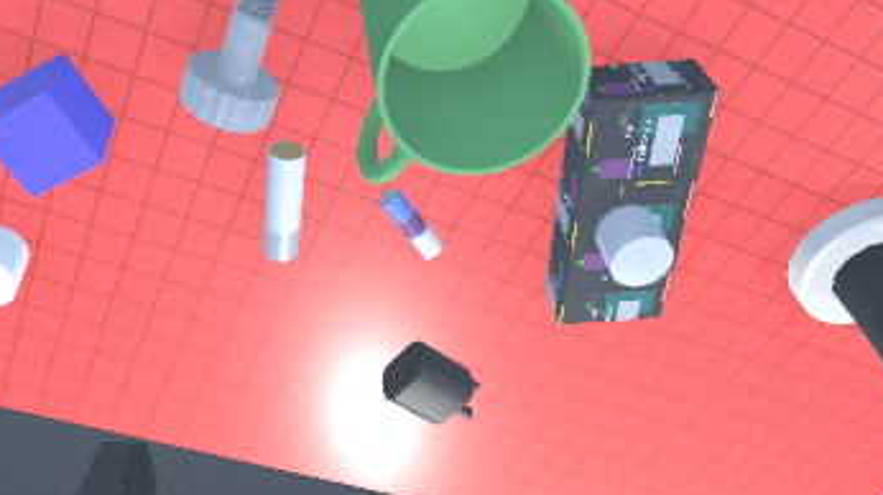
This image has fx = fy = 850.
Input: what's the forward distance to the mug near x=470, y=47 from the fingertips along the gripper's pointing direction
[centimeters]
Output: Approx. 35.0 centimeters
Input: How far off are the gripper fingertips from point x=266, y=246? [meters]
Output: Approx. 0.407 meters
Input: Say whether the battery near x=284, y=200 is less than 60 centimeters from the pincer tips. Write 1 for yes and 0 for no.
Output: 1
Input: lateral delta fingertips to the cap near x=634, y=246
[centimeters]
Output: 13.3 centimeters right
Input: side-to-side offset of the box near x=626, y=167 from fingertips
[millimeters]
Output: 130 millimeters right
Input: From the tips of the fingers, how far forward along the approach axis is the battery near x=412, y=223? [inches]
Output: Approx. 13.2 inches
